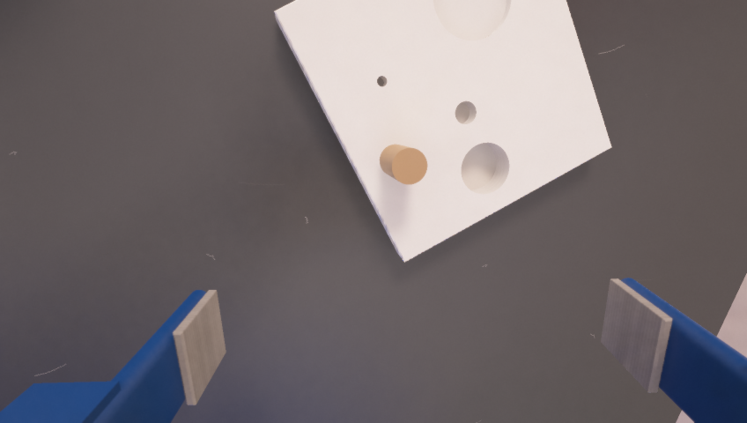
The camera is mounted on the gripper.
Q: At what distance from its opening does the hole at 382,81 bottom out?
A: 0.006 meters
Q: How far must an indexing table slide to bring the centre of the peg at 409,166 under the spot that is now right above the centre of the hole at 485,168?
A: 0.040 meters
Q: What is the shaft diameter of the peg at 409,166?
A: 0.013 meters
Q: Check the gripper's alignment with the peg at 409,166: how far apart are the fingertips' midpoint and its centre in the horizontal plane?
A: 0.039 meters
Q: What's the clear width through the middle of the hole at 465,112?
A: 0.009 meters
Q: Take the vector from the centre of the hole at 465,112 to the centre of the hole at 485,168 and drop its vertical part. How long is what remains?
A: 0.026 meters
